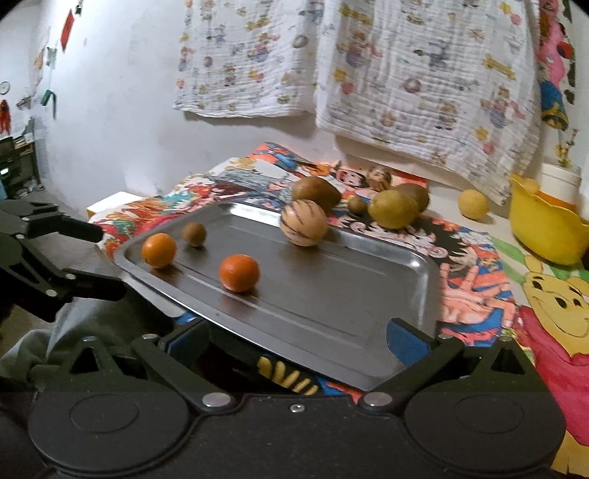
pixel (264, 240) range from camera: 0.32 m
estimated depth of pixel (192, 169): 0.86 m
pixel (413, 190) camera distance: 0.40 m
camera depth of pixel (230, 334): 0.19 m
